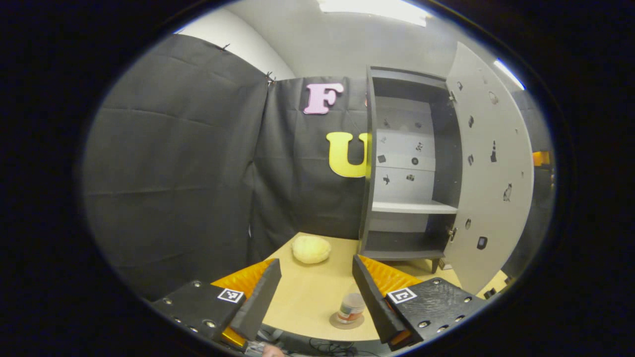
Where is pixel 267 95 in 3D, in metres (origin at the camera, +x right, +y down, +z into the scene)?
(-0.405, -0.788, 1.061)

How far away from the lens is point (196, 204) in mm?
644

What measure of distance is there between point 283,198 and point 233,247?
0.492 m

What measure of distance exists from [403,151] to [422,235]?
1.599 ft

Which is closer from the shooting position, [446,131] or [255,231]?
[446,131]

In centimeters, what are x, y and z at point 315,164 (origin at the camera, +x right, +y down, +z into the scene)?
(-1.2, -11.6, 95.4)

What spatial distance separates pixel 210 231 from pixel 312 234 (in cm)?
63.5

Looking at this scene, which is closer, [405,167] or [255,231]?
[405,167]

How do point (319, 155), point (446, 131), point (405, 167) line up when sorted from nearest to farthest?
point (446, 131) < point (405, 167) < point (319, 155)

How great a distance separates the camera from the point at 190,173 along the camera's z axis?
616mm

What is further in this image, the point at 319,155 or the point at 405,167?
the point at 319,155

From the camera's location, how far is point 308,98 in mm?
1029

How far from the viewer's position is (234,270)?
2.554 ft

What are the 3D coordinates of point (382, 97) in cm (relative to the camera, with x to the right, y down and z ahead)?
(36.4, -53.4, 71.9)

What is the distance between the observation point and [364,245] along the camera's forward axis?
0.488 meters

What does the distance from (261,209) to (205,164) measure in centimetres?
49.9

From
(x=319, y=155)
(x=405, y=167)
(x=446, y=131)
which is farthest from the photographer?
(x=319, y=155)

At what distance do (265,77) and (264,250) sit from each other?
1634mm

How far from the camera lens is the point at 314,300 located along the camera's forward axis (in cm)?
37.9

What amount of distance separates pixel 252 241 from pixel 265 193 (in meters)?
0.407

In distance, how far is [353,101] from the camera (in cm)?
96.7

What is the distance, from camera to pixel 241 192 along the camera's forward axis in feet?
3.016

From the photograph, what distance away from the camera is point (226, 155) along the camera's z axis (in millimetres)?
819
